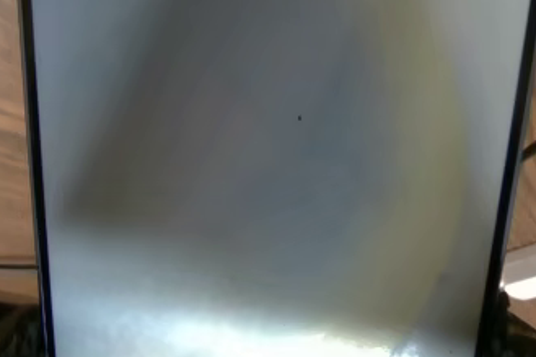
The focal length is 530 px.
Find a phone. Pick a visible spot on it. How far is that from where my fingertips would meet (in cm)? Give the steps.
Where the fingertips would meet: pixel (268, 334), depth ≈ 9.5 cm
Phone: pixel (281, 2), depth ≈ 7.5 cm
Ahead = object depth - fingertip depth = 7.5 - 9.5 = -2.0 cm
Right of the fingertips ≈ 0.2 cm
Down from the fingertips ≈ -5.4 cm
Total distance = sqrt(ahead^2 + right^2 + down^2) = sqrt((-2.0)^2 + 0.2^2 + (-5.4)^2) = 5.8 cm
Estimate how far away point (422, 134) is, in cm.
8.0
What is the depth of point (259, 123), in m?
0.080
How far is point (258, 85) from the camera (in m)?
0.079
